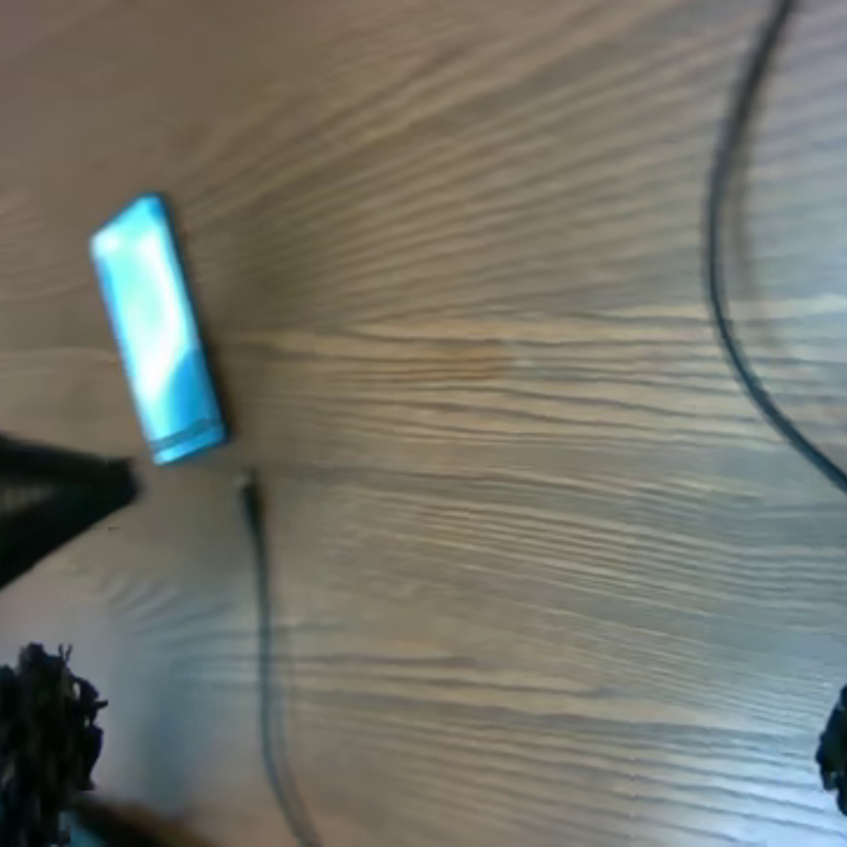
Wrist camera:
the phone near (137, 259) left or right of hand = left
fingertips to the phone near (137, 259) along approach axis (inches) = 15
